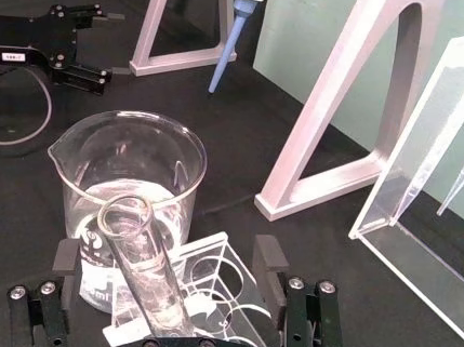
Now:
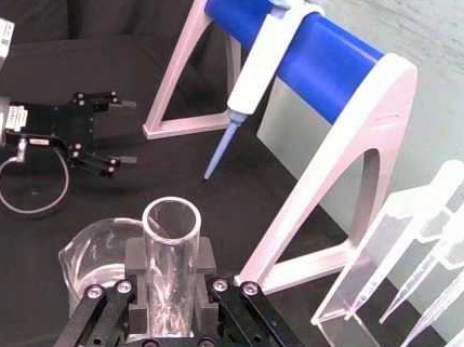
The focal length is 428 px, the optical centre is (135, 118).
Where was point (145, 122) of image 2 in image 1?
[132, 58]
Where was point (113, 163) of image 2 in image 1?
[103, 75]
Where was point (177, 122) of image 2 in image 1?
[167, 57]
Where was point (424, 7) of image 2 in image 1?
out of view
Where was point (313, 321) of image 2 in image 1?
[351, 235]
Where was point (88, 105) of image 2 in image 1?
[68, 17]
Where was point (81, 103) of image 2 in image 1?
[61, 15]
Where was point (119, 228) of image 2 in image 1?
[121, 124]
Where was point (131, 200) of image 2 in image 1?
hidden
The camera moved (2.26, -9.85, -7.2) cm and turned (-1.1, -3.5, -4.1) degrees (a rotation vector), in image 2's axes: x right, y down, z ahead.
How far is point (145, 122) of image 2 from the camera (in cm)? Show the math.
Match in image 1: (132, 58)
Lens distortion: small
Without the rotation = (132, 58) rotated by (1.1, 3.5, 4.1) degrees = (163, 50)
Shift in y = 50 - 122 = -72 px
Pixels from centre = 50 - 118 = -68 px
Depth = (focal length * move down - pixels from centre * move ahead) / shift = (428 * (-9.85) - (-68) * (-7.2)) / (-72) = (-4215.8 - 489.6) / (-72) = -4705.4 / (-72) = 65.4 cm
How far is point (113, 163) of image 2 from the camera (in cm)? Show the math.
Match in image 1: (103, 75)
Lens distortion: small
Without the rotation = (103, 75) rotated by (1.1, 3.5, 4.1) degrees = (133, 66)
Shift in y = 66 - 163 = -97 px
Pixels from centre = 66 - 118 = -52 px
Depth = (focal length * move down - pixels from centre * move ahead) / shift = (428 * (-9.85) - (-52) * (-7.2)) / (-97) = (-4215.8 - 374.4) / (-97) = -4590.2 / (-97) = 47.3 cm
